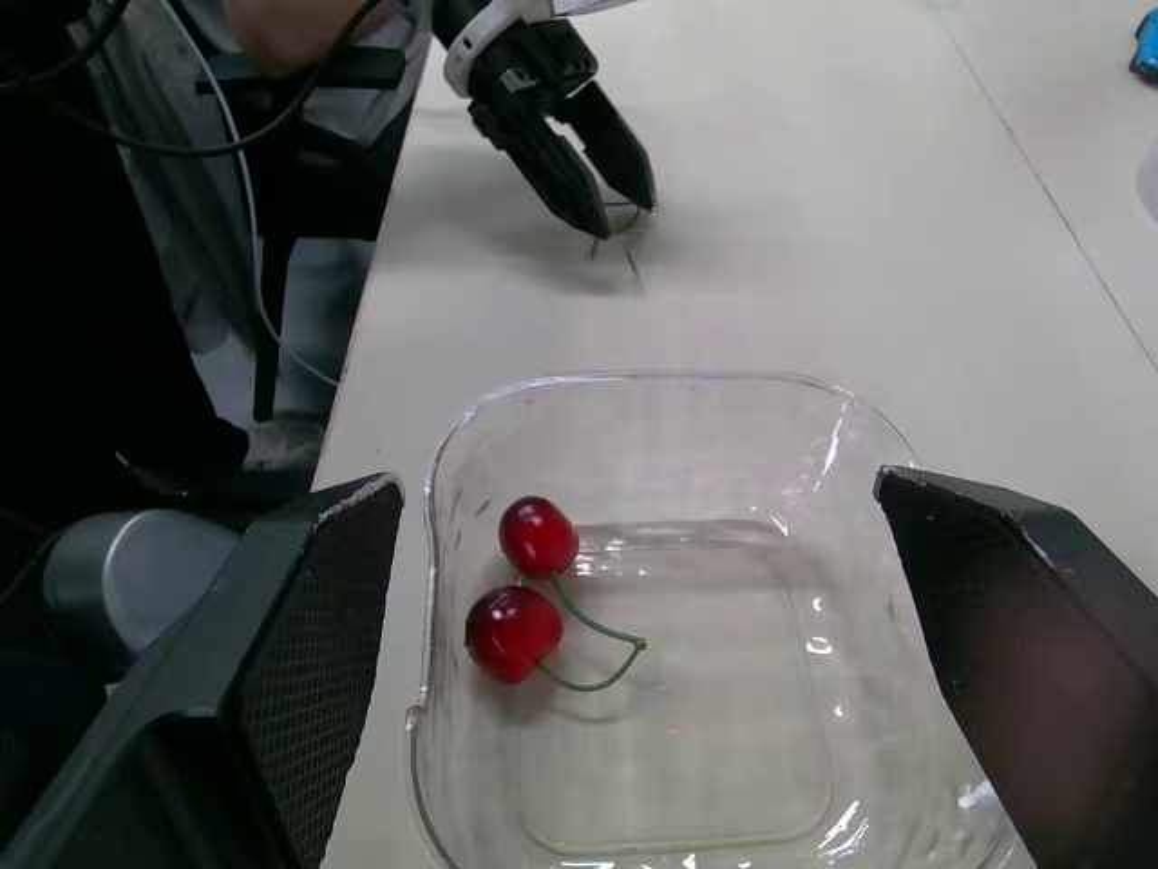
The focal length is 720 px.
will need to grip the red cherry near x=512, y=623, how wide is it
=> Around 3.1 cm
